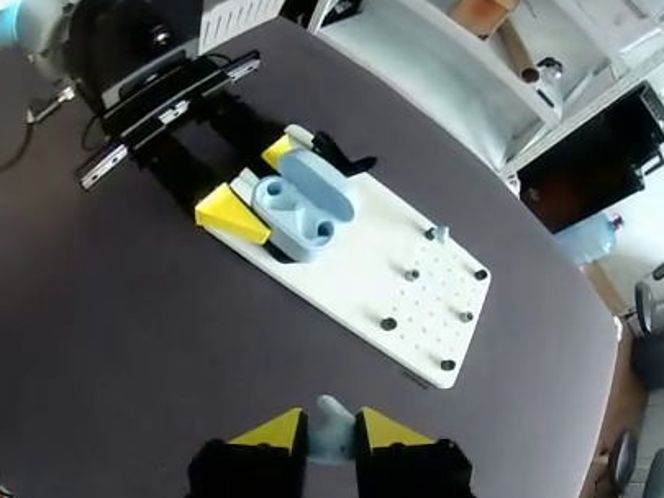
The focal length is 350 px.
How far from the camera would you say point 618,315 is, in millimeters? 1785 mm
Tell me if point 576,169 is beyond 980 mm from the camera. Yes
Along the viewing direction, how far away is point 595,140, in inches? 45.2 in
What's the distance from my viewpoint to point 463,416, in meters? 0.322 m
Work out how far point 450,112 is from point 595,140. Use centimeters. 70.8 cm
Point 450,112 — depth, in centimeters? 150.9 cm
